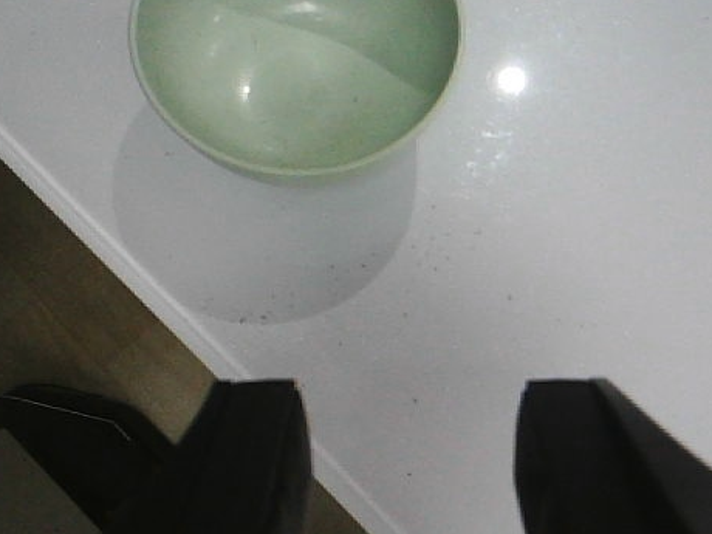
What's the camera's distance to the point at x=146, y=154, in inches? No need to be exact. 14 in
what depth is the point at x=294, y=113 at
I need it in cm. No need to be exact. 34 cm
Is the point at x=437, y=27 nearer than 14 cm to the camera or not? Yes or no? no
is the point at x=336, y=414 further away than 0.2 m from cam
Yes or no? yes
